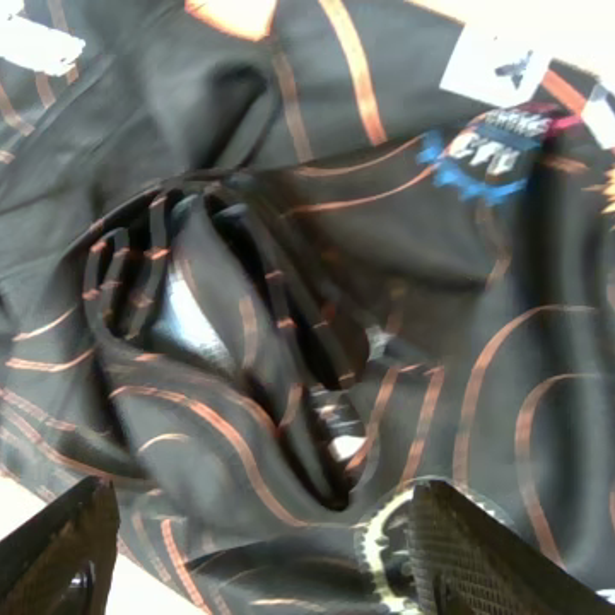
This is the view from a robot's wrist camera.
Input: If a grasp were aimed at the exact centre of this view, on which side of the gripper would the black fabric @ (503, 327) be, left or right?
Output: Right
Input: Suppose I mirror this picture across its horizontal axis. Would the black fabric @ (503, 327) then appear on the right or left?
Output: Right
